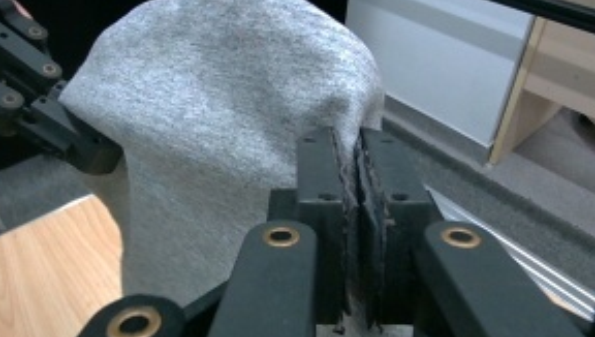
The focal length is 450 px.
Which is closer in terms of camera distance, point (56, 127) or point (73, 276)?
point (56, 127)

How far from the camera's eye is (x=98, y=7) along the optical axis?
1.363 meters

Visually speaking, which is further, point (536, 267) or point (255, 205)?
point (536, 267)

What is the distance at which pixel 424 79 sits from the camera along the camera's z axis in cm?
162.7

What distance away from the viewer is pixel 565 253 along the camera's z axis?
1290mm

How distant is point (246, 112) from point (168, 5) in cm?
6.0

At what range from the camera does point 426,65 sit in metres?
1.583

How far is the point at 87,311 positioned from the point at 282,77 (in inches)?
18.24

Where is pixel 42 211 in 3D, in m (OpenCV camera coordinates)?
(-0.791, 0.133, 1.417)

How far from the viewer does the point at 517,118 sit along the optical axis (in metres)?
1.516

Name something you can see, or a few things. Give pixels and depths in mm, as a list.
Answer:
- beanie (222, 106): 139 mm

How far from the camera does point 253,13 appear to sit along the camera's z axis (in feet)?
0.462

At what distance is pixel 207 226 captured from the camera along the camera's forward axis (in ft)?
0.509

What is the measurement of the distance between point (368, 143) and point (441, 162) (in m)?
1.583

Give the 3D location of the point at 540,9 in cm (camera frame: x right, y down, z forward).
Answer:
(52.2, -34.2, 92.6)

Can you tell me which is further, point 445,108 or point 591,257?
point 445,108

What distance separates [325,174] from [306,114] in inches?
1.48

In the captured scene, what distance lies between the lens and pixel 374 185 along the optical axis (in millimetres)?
85
